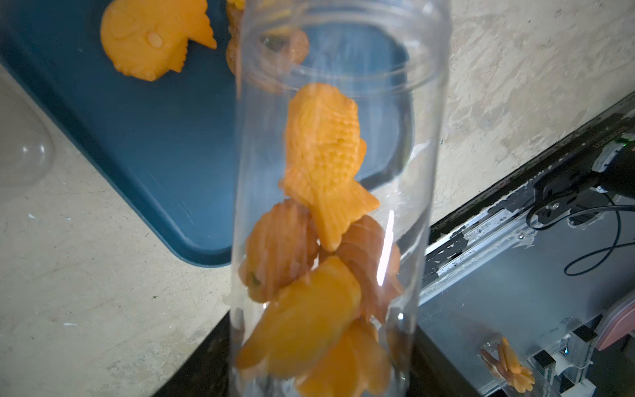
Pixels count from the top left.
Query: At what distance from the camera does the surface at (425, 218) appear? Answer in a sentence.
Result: The surface at (425, 218) lies at roughly 0.252 m from the camera.
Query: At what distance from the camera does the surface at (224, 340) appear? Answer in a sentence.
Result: The surface at (224, 340) lies at roughly 0.074 m from the camera.
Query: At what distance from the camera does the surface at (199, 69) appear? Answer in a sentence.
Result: The surface at (199, 69) lies at roughly 0.141 m from the camera.
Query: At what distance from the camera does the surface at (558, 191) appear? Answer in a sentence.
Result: The surface at (558, 191) lies at roughly 0.283 m from the camera.
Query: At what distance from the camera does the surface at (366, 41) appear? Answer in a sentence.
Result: The surface at (366, 41) lies at roughly 0.163 m from the camera.
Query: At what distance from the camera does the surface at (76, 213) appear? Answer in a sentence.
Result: The surface at (76, 213) lies at roughly 0.161 m from the camera.
